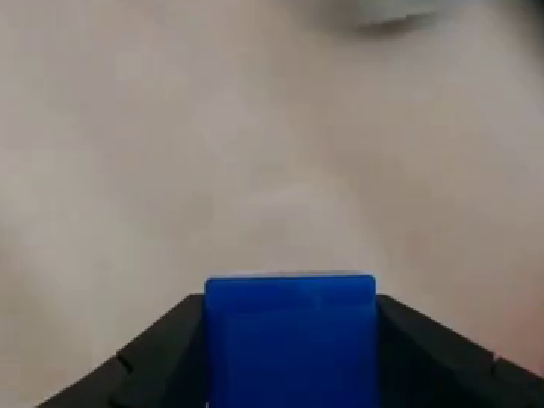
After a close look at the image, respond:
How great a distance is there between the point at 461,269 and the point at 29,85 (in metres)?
0.236

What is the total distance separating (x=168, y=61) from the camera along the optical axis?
0.813ft

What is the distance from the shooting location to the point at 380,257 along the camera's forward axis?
249 mm

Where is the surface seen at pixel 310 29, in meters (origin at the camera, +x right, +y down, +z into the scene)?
(0.020, -0.094, 0.269)

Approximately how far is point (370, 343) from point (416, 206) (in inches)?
6.99

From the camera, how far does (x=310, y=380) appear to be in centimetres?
9.1

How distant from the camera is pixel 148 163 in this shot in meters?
0.234

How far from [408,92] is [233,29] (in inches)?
3.96

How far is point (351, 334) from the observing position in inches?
3.66

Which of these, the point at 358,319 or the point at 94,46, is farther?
the point at 94,46

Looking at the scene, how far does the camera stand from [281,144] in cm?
25.1

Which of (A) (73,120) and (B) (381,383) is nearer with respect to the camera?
(B) (381,383)

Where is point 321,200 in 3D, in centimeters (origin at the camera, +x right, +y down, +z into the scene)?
(2.4, -0.2, 24.9)

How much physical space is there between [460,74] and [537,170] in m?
0.068

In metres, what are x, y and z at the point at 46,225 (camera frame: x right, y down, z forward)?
(-0.104, 0.010, 0.217)

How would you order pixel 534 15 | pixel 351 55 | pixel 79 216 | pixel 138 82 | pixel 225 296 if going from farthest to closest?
pixel 534 15 > pixel 351 55 > pixel 138 82 > pixel 79 216 > pixel 225 296

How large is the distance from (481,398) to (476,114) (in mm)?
246

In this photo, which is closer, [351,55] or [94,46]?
[94,46]

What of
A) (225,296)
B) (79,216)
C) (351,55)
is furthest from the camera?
(351,55)

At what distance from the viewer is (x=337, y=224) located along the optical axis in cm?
24.8

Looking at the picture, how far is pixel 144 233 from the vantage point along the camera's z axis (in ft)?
0.743

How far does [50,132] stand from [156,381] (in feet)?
0.642

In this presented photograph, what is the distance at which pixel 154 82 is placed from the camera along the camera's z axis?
0.244m
